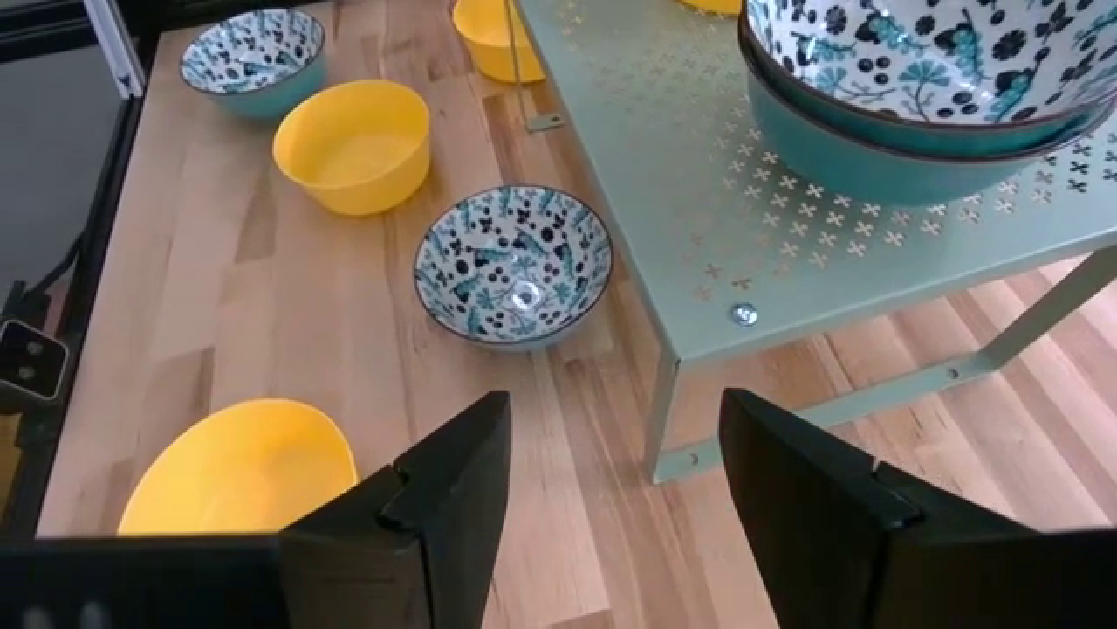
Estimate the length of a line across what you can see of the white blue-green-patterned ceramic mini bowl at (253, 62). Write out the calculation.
Physical size: about 12.6 cm
Edge pixels: (180, 63), (323, 63)
Apparent size = 323 - 180 = 143 px
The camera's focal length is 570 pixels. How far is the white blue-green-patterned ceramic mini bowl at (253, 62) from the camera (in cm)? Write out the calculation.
Depth = focal length * physical size / apparent size = 570 * 12.6 / 143 = 50.2 cm
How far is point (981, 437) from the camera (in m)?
0.33
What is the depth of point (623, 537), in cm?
30.8
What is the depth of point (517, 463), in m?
0.33
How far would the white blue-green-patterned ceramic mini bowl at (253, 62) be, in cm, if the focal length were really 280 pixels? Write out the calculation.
Depth = focal length * physical size / apparent size = 280 * 12.6 / 143 = 24.7 cm
